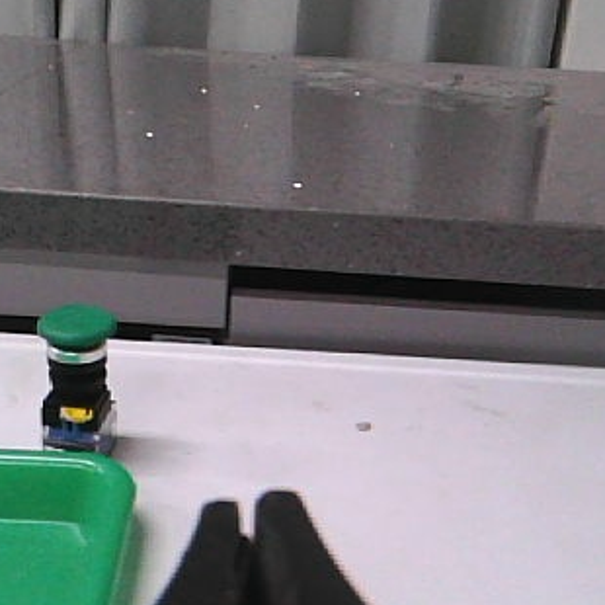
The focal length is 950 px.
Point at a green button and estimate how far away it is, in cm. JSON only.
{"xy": [75, 324], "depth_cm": 47.0}
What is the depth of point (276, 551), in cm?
9.7
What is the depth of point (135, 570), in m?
0.421
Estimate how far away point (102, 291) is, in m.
0.624
